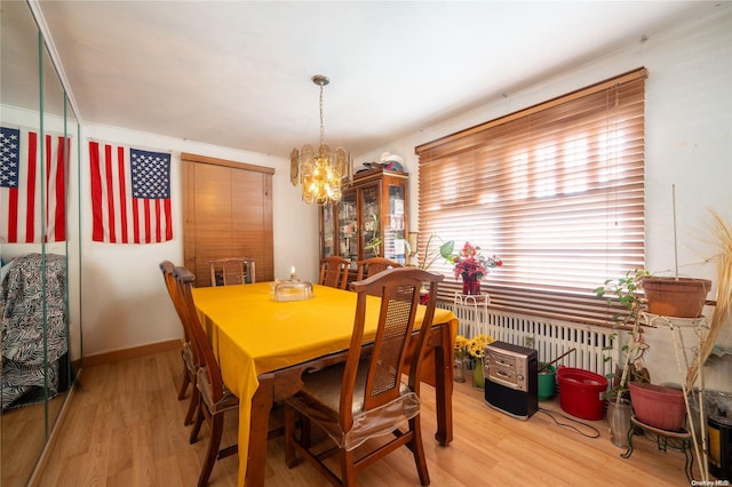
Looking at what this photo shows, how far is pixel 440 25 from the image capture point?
1.78 meters

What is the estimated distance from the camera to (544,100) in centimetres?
243

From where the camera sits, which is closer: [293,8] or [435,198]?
[293,8]

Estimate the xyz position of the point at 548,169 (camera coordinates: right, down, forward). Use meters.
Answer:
(1.47, -0.59, 2.39)

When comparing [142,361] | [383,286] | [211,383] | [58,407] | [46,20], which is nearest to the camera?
[383,286]

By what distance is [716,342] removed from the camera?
5.65 feet

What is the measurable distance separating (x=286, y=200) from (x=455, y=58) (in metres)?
3.05

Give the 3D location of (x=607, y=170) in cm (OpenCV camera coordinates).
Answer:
(171, -51, 210)

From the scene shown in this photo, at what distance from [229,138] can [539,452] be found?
409 cm

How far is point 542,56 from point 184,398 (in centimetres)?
369

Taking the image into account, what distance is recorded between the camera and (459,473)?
1.55 meters

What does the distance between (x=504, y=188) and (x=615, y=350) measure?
146cm

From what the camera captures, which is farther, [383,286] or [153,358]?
[153,358]

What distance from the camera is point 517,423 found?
1996 millimetres

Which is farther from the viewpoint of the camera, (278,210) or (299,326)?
(278,210)

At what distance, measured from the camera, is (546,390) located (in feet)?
7.48

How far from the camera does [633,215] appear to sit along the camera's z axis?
6.57ft

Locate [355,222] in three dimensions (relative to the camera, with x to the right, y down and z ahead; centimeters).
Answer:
(-15, -28, 397)

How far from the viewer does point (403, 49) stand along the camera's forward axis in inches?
78.0

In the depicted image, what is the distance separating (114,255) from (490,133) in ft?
13.4

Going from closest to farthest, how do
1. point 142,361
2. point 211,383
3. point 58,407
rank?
point 211,383, point 58,407, point 142,361

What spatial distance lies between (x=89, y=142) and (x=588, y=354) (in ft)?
16.3

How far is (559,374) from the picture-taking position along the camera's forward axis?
86.7 inches
